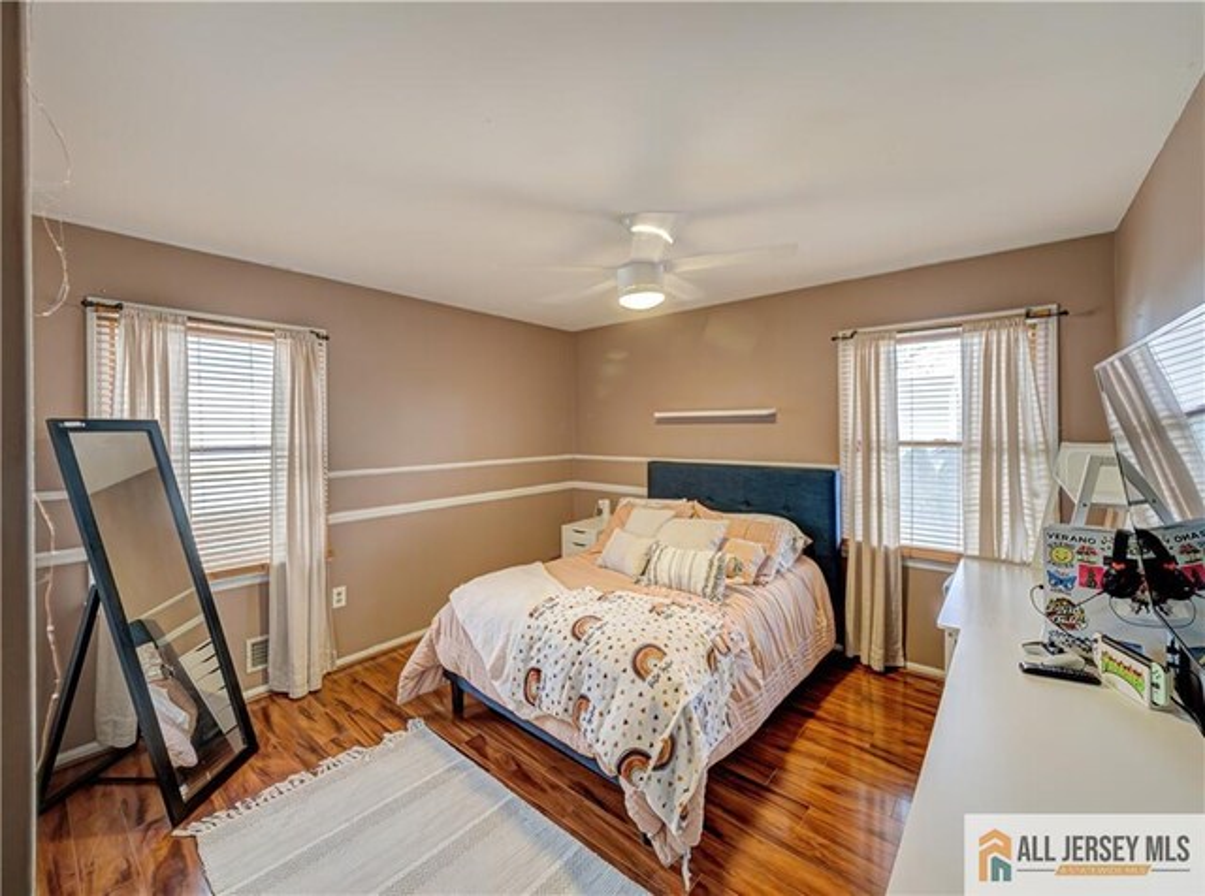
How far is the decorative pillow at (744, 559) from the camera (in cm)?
284.2
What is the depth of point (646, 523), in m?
3.387
